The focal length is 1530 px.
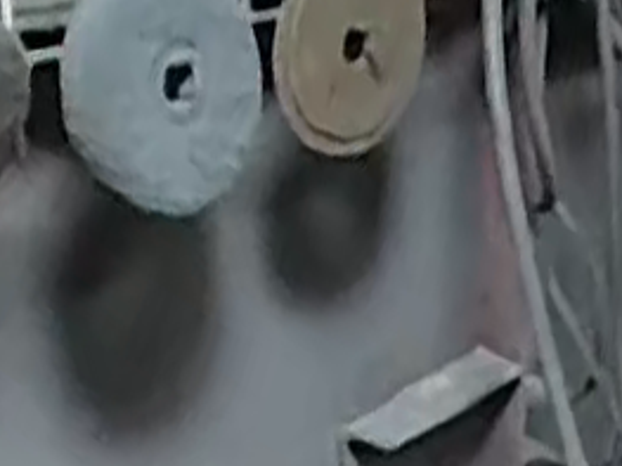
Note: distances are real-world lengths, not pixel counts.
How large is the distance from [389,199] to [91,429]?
0.18m

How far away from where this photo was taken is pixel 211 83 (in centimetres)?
53.3

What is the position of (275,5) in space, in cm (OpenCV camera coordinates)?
(-1.2, -8.3, 57.6)

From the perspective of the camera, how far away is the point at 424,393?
0.77 m

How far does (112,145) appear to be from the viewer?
0.51 metres

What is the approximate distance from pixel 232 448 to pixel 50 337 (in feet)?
0.41

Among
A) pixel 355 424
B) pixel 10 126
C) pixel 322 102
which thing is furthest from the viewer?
pixel 355 424

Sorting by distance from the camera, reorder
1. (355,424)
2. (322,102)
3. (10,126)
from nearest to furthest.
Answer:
(10,126), (322,102), (355,424)

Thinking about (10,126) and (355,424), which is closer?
(10,126)

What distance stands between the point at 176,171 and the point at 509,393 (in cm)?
32.4

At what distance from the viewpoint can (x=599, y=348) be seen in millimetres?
808

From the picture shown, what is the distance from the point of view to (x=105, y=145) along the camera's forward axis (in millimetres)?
504

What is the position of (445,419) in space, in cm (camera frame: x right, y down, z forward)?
(6.6, 9.3, 75.7)

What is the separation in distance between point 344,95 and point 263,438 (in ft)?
0.60

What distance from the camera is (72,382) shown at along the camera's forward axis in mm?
610

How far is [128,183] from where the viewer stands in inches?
20.27

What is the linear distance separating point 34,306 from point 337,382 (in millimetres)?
196

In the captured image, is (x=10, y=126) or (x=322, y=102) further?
(x=322, y=102)

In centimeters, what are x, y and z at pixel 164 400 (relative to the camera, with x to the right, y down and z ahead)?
(-6.0, 7.0, 64.7)

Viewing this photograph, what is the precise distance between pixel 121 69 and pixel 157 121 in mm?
22

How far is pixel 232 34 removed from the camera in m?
0.54

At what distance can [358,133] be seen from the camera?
61.1 centimetres
